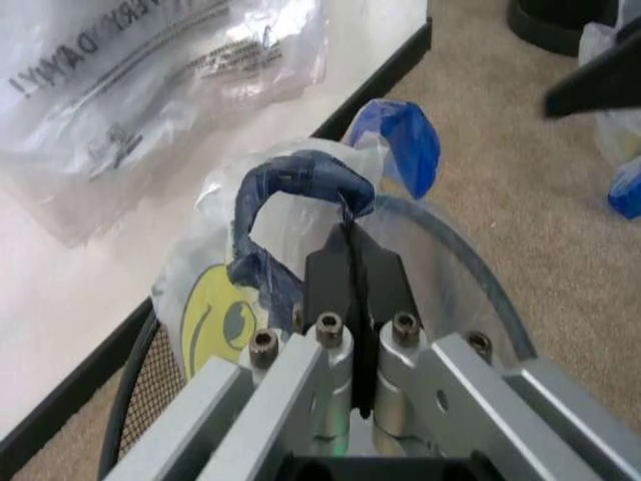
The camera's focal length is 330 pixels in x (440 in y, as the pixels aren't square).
pixel x=476, y=76 distance to camera (inches): 25.8
distance pixel x=476, y=76 to pixel x=35, y=458 (inches): 35.3
pixel x=76, y=98 distance from lens (inches): 11.7
distance camera to pixel x=347, y=60 (inches): 22.4
